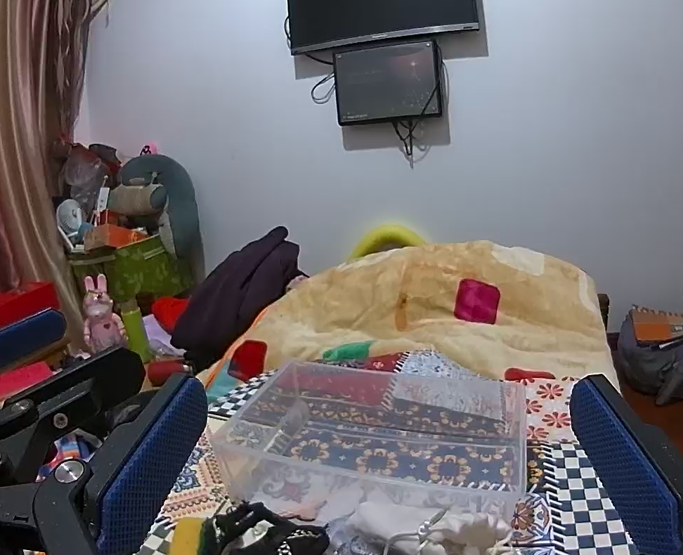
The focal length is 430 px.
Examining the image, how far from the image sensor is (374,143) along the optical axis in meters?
1.617

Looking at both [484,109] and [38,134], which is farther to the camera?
[38,134]

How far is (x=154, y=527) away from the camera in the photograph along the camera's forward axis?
1.067 feet

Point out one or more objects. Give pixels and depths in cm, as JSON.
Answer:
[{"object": "patterned cloth", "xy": [596, 504], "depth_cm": 30.6}]

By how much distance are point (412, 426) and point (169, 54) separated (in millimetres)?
2023

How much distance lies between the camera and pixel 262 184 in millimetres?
1827

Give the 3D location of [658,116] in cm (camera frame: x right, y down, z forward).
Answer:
(115.7, -59.3, 120.9)

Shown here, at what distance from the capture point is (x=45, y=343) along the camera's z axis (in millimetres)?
196

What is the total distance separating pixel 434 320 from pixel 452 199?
90.5 cm

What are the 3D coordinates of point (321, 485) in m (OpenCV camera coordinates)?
(-0.019, 0.164, 0.317)

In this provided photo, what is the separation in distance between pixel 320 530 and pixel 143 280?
1.681m

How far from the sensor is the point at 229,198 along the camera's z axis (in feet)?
6.237

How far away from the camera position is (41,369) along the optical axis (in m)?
0.927

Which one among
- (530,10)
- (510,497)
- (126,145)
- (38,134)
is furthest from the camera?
(126,145)

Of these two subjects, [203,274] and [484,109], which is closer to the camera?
[484,109]

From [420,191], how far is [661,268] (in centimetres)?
103.2

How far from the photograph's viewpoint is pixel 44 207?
167.2 centimetres

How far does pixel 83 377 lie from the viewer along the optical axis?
0.401 ft
